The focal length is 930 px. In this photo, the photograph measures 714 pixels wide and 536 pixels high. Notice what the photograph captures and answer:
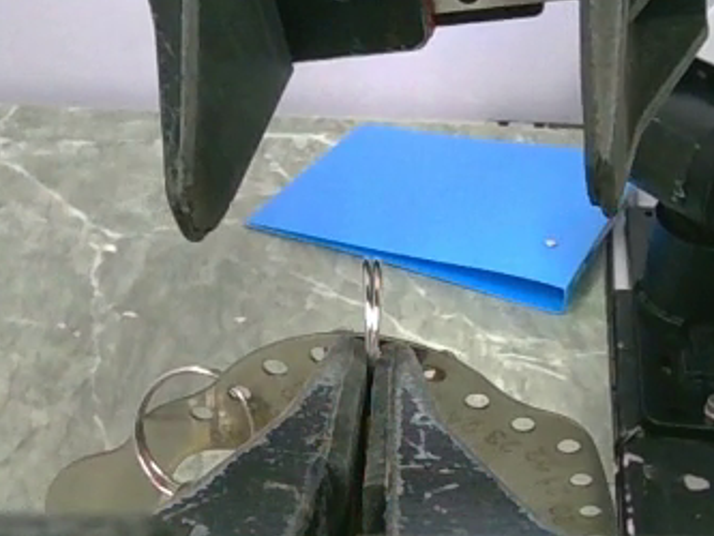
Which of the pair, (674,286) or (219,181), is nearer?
(219,181)

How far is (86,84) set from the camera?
0.85 meters

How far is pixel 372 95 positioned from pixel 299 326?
0.32 meters

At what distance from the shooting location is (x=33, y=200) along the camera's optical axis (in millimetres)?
671

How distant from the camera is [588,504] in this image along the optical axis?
0.42 m

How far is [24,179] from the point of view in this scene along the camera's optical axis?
0.70 metres

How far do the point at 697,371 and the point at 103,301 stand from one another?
34.4cm

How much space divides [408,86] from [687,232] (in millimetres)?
367

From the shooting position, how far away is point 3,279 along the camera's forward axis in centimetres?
59.5

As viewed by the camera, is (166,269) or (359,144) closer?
(166,269)

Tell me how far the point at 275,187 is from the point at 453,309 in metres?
0.19

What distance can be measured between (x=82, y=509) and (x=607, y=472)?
0.25 metres

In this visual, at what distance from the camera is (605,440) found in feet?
1.49

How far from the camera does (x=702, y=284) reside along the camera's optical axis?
1.555 ft

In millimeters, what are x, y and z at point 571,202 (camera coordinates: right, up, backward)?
(141, 43, -597)

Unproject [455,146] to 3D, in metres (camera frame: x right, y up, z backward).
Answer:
(0.075, 0.091, -0.687)

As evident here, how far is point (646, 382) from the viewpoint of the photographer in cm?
46.7

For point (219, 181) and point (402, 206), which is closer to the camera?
point (219, 181)

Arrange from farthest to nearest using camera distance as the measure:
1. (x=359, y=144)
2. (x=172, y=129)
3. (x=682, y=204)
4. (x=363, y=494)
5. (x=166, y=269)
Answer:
1. (x=359, y=144)
2. (x=166, y=269)
3. (x=682, y=204)
4. (x=172, y=129)
5. (x=363, y=494)

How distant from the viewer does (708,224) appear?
0.43m

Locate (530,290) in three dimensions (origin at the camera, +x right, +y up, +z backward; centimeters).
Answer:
(10.5, -1.3, -54.9)

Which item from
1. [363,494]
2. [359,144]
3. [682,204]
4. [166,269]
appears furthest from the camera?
[359,144]
